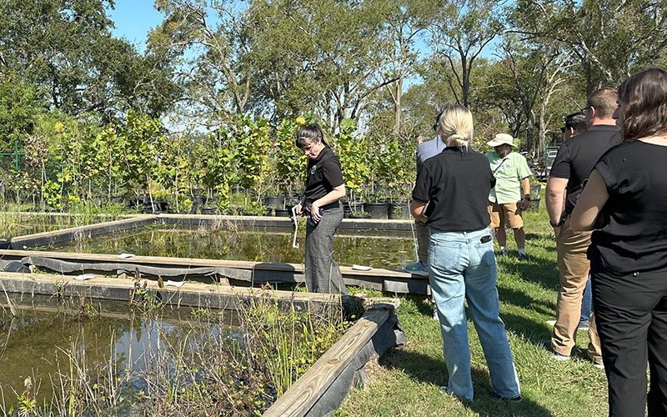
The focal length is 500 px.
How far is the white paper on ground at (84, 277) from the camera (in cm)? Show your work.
Opposite edges: (74, 278), (95, 276)
True size ≈ 22.4 cm
Apparent size = √((95 - 74)² + (278 - 276)²) = 21 px
Depth = focal length · true size / apparent size = 500 · 22.4 / 21 = 533.3 cm
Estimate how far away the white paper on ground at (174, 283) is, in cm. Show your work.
Opposite edges: (164, 282), (184, 284)
True size ≈ 19.1 cm
Apparent size = √((184 - 164)² + (284 - 282)²) = 20 px
Depth = focal length · true size / apparent size = 500 · 19.1 / 20 = 477.5 cm
